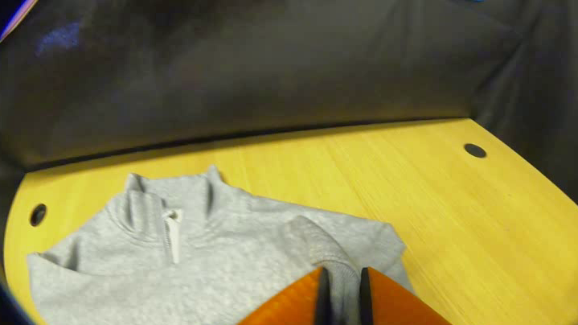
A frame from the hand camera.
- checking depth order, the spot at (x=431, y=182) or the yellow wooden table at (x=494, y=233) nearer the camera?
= yellow wooden table at (x=494, y=233)
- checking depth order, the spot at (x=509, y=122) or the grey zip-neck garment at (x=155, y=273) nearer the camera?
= grey zip-neck garment at (x=155, y=273)
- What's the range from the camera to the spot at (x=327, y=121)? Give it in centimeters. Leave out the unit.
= 43.8
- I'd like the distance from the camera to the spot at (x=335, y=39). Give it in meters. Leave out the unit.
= 0.330
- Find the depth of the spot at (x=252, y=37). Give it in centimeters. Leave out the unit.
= 30.2
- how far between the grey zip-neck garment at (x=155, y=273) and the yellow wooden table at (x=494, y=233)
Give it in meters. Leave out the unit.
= 0.426
